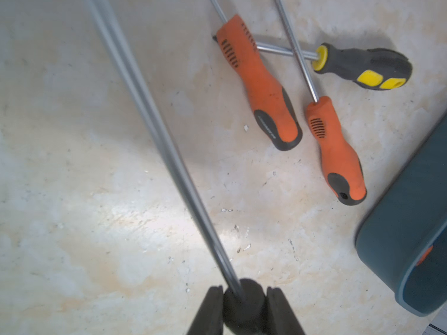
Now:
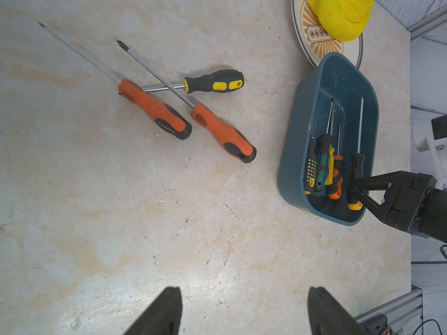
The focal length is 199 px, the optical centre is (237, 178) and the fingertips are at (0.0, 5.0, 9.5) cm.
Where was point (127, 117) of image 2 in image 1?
[211, 86]
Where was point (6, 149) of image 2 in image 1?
[3, 89]
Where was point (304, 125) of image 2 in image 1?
out of view
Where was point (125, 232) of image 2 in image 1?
[160, 251]
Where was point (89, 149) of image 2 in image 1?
[141, 125]
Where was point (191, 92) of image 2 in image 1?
[323, 73]
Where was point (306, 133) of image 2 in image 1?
out of view
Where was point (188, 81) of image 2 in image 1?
[329, 54]
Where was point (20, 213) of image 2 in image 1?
[19, 200]
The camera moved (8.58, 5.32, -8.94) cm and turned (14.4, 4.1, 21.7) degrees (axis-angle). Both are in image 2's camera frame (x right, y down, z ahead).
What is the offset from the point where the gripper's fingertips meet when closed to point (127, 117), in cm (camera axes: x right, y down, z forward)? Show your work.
Match in image 1: (211, 86)
Lens distortion: small
Corrected for the turn = (211, 86) rotated by (-14.4, -4.1, -21.7) degrees = (177, 157)
Disparity in x = 177 - 127 = 50 px
Pixels from centre = 177 - 237 = -60 px
Depth = (focal length * move right - pixels from centre * move ahead) / disparity = (199 * 8.58 - (-60) * (-8.94)) / 50 = (1707.42 - 536.4) / 50 = 1171.02 / 50 = 23.4 cm
Right of the camera ~ -13.0 cm
Down from the camera ~ -6.7 cm
Offset = (right, down, depth) - fingertips = (-13.0, -6.7, 23.4) - (0.0, 5.0, 9.5) = (-13.0, -11.7, 13.9) cm
If I closed now, would that point be between the fingertips? no
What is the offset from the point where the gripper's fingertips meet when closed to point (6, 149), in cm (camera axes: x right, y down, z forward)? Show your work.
Match in image 1: (3, 89)
Lens distortion: small
Corrected for the turn = (3, 89) rotated by (-14.4, -4.1, -21.7) degrees = (-36, 236)
Disparity in y = 236 - 149 = 87 px
Pixels from centre = 236 - 178 = 58 px
Depth = (focal length * move down - pixels from centre * move ahead) / disparity = (199 * 5.32 - 58 * (-8.94)) / 87 = (1058.68 - (-518.52)) / 87 = 1577.2 / 87 = 18.1 cm
Right of the camera = (x - centre x) * depth / focal length = (6 - 237) * 18.1 / 199 = -21.0 cm
Down from the camera = (y - centre y) * depth / focal length = (149 - 178) * 18.1 / 199 = -2.6 cm
Offset = (right, down, depth) - fingertips = (-21.0, -2.6, 18.1) - (0.0, 5.0, 9.5) = (-21.0, -7.6, 8.6) cm
If I closed now, would that point be between the fingertips? no
